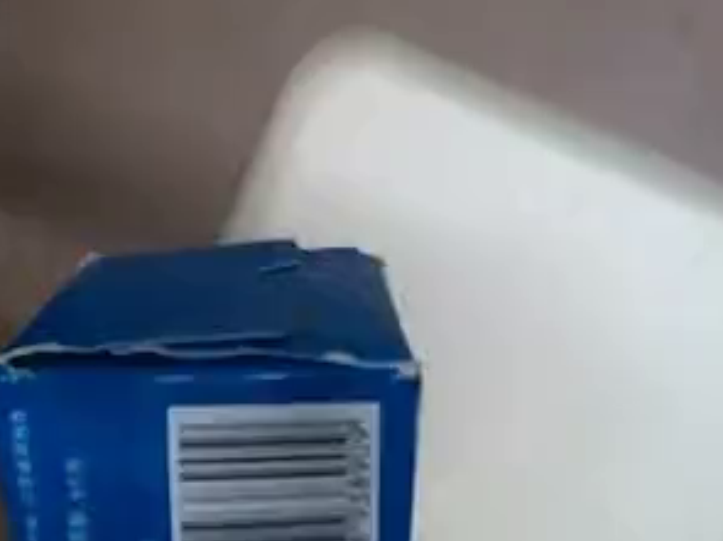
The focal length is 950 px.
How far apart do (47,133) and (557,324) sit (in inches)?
9.34

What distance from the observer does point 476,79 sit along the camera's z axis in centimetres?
40.1

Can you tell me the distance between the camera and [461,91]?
0.40m

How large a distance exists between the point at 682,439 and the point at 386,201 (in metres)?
0.16

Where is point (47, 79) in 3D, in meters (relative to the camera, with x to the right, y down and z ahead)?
(-0.138, -0.084, 0.413)

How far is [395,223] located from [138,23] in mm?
141

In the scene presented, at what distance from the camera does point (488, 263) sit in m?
0.41

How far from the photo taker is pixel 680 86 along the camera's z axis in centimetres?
39.7

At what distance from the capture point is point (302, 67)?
40.5 cm

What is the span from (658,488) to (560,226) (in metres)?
0.12

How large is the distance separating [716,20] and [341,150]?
0.522 feet

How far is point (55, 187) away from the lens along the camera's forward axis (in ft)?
1.37

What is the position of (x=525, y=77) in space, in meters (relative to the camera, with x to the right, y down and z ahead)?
(0.067, -0.079, 0.400)

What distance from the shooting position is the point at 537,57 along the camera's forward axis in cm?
39.9

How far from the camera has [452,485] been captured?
41.7cm

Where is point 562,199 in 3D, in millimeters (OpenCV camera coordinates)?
(83, -29, 403)

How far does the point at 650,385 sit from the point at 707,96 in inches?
4.77

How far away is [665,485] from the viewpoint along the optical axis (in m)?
0.41
